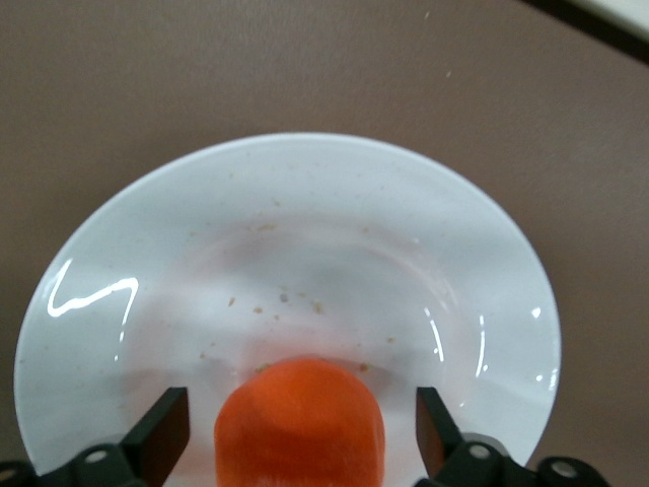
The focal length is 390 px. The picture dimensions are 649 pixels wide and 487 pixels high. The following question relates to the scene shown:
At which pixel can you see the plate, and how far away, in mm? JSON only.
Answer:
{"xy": [304, 203], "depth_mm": 160}

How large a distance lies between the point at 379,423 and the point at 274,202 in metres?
0.101

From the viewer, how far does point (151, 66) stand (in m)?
0.153

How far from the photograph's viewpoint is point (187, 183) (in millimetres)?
139

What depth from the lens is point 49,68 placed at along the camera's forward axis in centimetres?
14.9

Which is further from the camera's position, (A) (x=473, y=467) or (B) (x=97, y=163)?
(B) (x=97, y=163)

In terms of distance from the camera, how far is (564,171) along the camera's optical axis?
0.185m

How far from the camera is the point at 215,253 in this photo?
16.8cm

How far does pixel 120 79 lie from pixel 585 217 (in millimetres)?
219

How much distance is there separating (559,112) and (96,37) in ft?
0.642

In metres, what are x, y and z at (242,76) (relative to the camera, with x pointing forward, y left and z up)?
(0.158, 0.034, 0.069)

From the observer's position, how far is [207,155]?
0.429 ft

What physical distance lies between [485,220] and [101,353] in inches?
6.69

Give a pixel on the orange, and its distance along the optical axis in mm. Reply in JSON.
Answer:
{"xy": [300, 426], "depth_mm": 140}

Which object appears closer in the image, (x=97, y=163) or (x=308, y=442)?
(x=308, y=442)

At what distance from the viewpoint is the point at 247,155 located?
13.6 centimetres

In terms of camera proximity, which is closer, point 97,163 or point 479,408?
point 97,163

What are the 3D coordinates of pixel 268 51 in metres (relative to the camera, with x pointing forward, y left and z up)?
(0.156, 0.024, 0.079)

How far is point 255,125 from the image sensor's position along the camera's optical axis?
0.164 meters
